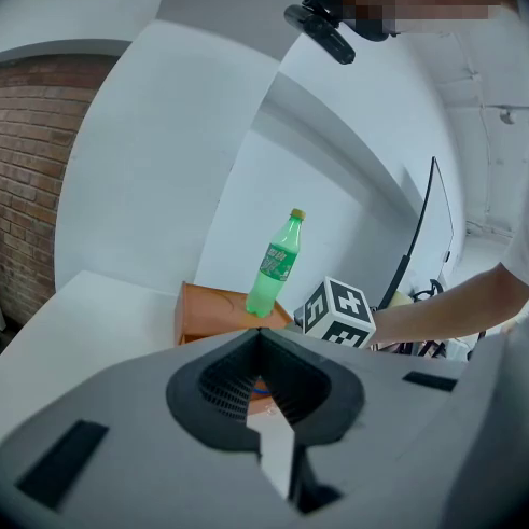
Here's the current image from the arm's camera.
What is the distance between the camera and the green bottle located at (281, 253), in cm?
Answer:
It's about 30.5 centimetres away.
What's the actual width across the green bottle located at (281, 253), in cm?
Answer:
Maybe 5.7 centimetres.
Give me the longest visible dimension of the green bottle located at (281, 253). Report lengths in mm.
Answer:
I make the green bottle located at (281, 253) about 235 millimetres.
